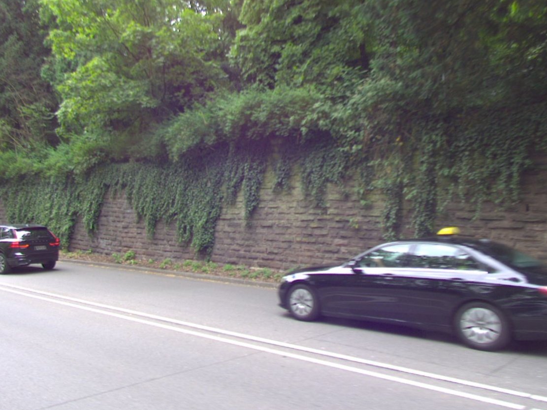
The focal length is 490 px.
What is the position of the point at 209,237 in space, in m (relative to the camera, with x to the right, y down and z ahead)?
(-2.01, 0.99, 15.34)

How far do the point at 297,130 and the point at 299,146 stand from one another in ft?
1.48

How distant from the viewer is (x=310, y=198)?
12.9 meters

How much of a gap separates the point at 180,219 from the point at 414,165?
26.9 ft

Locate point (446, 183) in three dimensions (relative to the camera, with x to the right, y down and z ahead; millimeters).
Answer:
(3622, -426, 10524)

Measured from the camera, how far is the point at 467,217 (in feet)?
33.7

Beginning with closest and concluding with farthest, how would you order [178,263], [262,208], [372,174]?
[372,174] < [262,208] < [178,263]

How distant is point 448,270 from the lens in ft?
27.4

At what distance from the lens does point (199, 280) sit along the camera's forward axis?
1445 cm

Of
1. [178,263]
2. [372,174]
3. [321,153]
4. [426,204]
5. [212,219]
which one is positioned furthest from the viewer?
[178,263]

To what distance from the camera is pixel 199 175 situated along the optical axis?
16.0 m

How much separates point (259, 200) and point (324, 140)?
2641 millimetres

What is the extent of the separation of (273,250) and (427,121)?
17.3 feet

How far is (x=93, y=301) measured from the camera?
34.7ft

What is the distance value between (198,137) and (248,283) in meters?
4.63

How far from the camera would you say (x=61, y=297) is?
446 inches

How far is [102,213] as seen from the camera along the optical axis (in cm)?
2024

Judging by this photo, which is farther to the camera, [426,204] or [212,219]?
[212,219]

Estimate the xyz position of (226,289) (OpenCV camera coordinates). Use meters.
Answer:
(-1.21, 2.10, 12.39)

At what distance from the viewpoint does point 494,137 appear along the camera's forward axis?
32.8 feet

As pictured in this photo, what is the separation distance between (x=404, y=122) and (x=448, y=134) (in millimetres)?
1115

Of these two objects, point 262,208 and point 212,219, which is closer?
point 262,208

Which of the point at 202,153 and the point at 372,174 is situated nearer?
the point at 372,174
